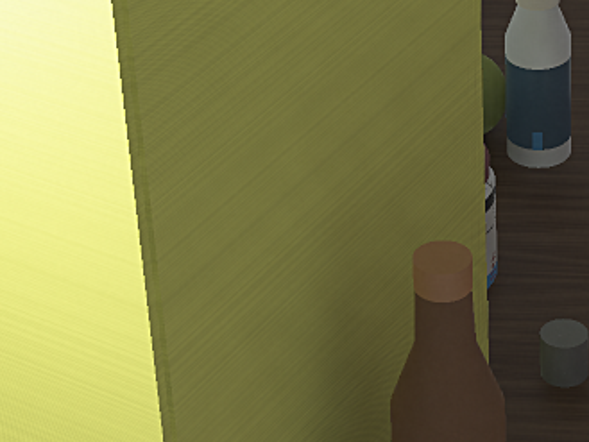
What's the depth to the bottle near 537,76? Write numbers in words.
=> One hundred fifty-nine centimetres.
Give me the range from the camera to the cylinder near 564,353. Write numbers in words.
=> One hundred forty-one centimetres.
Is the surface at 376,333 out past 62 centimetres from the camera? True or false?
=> True.
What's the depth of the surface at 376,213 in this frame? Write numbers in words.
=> One hundred twenty-two centimetres.
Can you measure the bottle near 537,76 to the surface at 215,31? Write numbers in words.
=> Fifty-eight centimetres.
